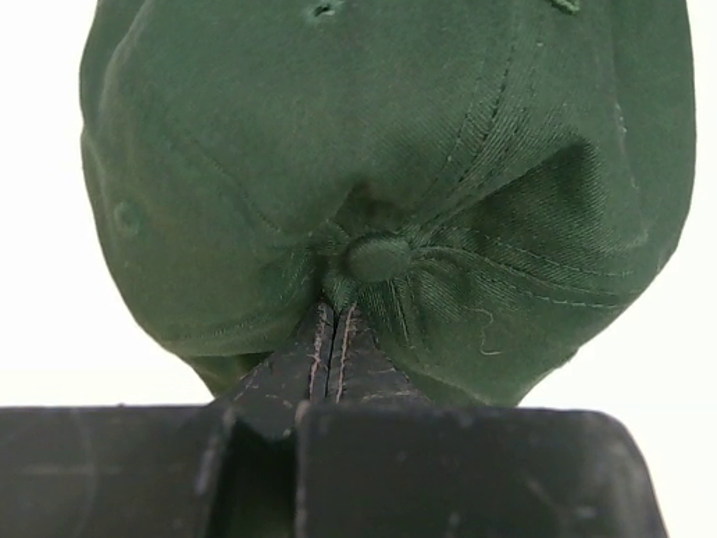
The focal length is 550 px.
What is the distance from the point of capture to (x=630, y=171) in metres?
0.12

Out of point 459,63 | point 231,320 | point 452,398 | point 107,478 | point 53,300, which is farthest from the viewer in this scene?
point 53,300

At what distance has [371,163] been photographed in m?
0.10

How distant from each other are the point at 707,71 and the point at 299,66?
1.641 feet

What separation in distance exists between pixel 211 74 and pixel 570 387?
1.276ft

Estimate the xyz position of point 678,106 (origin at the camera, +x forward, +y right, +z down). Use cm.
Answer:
(12.8, 7.6, -3.9)

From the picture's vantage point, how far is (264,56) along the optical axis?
0.10 metres

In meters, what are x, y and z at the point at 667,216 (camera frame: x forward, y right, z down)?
(0.125, 0.072, -0.012)

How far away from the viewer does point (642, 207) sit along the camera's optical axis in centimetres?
12.0

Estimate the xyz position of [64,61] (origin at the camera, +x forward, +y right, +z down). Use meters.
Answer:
(0.333, -0.182, -0.128)

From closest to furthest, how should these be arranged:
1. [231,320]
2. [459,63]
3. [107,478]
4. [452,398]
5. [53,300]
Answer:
[107,478] < [459,63] < [231,320] < [452,398] < [53,300]

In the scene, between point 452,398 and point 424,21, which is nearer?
point 424,21

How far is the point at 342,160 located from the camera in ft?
0.31

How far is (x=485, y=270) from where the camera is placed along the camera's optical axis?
0.12 metres

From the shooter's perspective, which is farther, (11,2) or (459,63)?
(11,2)

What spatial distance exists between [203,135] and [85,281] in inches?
10.81

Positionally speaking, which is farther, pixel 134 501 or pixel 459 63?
pixel 459 63

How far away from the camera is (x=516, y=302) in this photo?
12.5cm

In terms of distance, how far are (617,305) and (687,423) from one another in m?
0.40

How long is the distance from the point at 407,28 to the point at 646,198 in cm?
6.6

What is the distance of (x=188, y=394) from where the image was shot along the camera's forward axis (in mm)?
344

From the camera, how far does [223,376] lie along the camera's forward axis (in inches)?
5.52

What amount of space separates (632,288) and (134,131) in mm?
111
